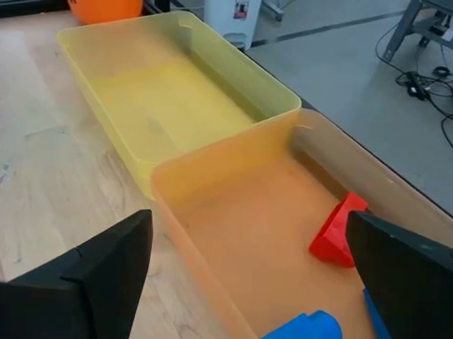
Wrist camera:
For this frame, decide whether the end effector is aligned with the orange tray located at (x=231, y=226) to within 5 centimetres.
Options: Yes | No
No

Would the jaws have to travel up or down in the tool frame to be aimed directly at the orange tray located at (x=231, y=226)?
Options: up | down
down

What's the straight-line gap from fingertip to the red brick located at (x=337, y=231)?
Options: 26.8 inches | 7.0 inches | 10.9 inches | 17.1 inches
7.0 inches

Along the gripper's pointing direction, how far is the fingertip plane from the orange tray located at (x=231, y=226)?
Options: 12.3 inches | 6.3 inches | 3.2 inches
6.3 inches

